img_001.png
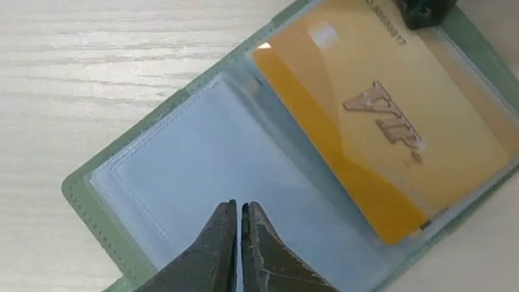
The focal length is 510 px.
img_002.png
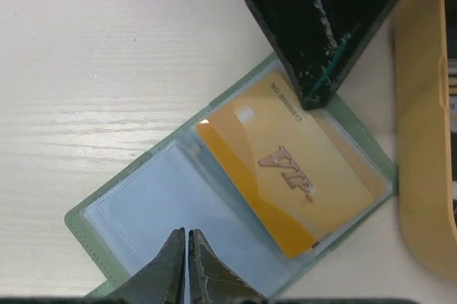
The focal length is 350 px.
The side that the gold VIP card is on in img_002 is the right.
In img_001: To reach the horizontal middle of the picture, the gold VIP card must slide left.
